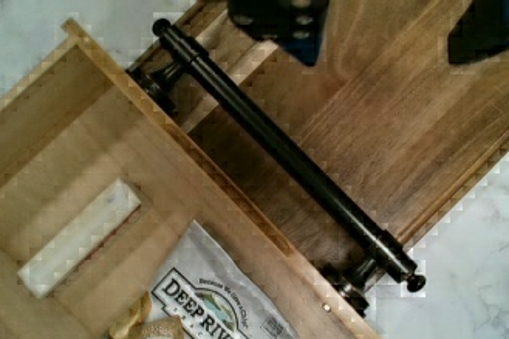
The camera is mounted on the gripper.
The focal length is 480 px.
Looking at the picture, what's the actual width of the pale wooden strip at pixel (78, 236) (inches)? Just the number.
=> 1.2
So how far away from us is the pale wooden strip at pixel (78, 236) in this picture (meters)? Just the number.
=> 0.398
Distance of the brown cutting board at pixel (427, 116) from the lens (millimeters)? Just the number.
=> 445
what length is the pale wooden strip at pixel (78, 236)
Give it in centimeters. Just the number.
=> 11.1
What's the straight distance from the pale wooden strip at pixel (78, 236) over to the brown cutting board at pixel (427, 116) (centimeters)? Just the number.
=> 32.6
